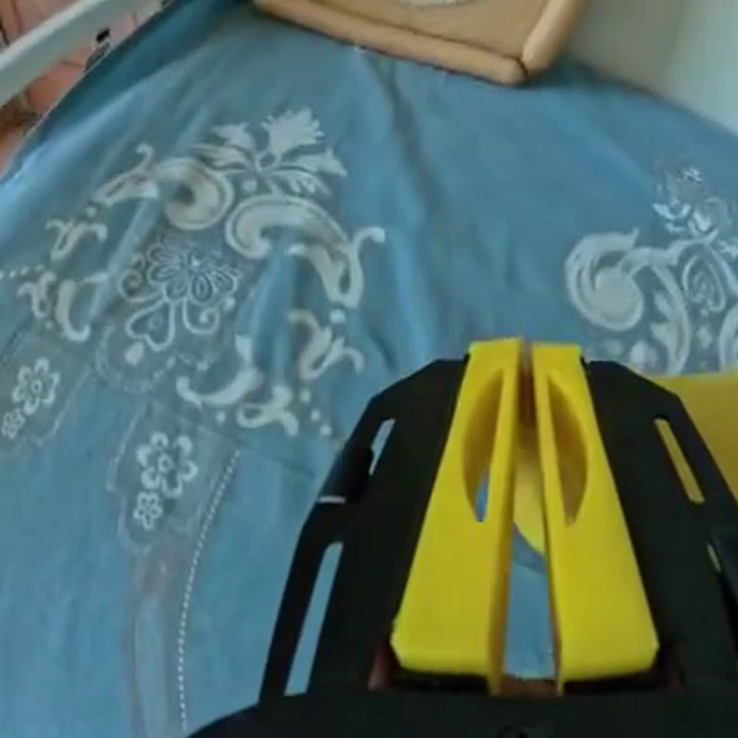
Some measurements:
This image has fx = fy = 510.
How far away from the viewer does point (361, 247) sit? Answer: approx. 47.3 cm
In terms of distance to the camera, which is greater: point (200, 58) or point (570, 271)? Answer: point (200, 58)
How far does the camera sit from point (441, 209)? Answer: approx. 49.7 cm
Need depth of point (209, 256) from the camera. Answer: approx. 46.7 cm
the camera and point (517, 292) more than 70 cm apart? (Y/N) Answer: N
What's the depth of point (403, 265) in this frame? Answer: approx. 46.3 cm
